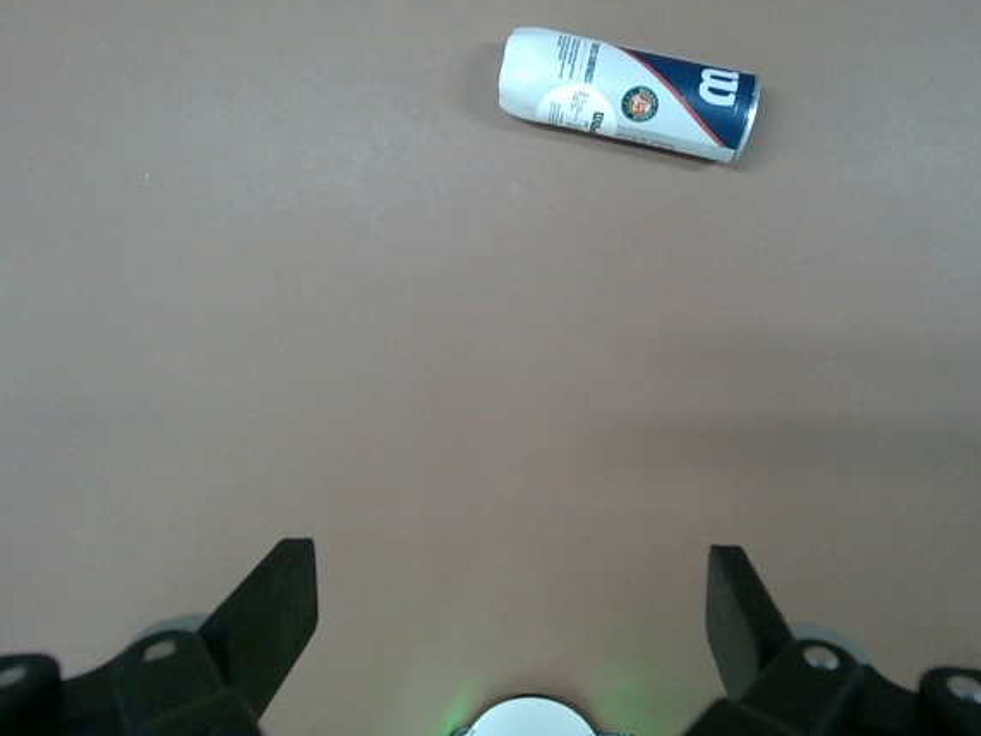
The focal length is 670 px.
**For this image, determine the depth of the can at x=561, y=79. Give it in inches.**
Somewhere near 21.2 in.

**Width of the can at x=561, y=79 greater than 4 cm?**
Yep.

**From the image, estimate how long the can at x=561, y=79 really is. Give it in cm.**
Around 21.1 cm long.

